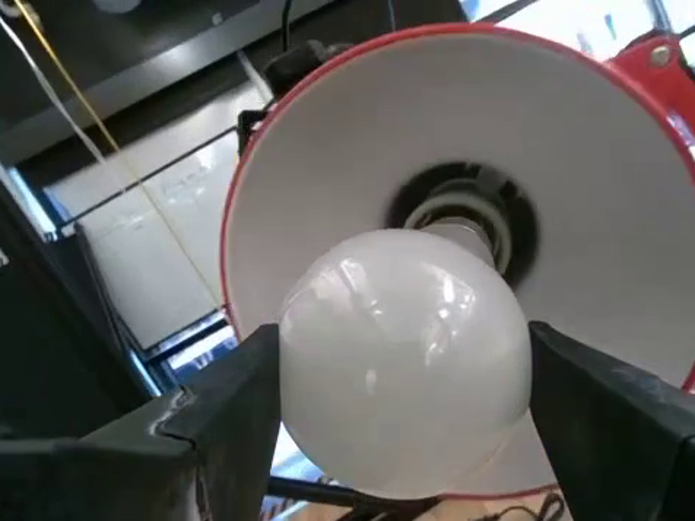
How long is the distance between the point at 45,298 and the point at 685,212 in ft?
2.160

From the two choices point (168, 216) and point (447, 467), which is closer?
point (447, 467)

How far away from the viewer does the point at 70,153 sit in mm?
3079

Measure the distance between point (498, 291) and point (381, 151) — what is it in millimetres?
69

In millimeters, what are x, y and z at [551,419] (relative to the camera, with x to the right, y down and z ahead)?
(39, 30, 88)

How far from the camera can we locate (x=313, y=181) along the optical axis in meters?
0.150

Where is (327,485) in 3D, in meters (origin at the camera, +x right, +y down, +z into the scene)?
(-0.028, 0.321, 0.671)

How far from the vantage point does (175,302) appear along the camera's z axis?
3.059 metres

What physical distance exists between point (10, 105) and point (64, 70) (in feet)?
1.292

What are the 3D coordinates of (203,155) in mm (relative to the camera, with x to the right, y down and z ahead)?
(-913, -669, 3037)

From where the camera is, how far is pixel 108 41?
10.051ft

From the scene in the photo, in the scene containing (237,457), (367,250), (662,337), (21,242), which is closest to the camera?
(237,457)

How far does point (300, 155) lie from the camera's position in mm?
142

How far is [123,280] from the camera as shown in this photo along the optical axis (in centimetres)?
301.1

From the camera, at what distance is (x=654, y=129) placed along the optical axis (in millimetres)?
112

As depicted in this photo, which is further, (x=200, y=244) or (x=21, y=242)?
(x=200, y=244)

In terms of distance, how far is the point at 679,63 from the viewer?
165 mm

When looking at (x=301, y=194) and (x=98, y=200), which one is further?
(x=98, y=200)

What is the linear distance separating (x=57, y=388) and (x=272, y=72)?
2769 millimetres

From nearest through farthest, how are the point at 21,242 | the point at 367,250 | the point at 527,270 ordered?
the point at 367,250 < the point at 527,270 < the point at 21,242

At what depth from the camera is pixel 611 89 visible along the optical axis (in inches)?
4.37

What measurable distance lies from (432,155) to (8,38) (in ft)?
12.402
